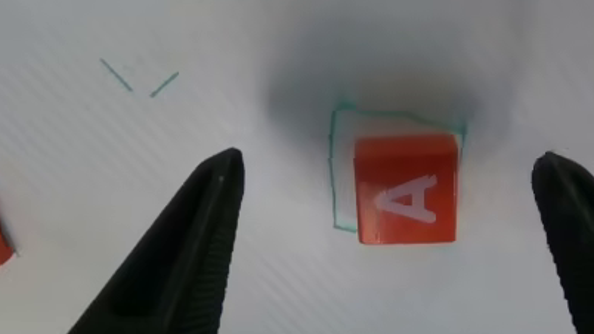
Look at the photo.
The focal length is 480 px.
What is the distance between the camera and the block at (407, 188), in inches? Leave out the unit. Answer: 5.3
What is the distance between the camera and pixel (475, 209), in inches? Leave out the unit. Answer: 5.8
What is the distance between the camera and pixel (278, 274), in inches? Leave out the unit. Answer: 6.7
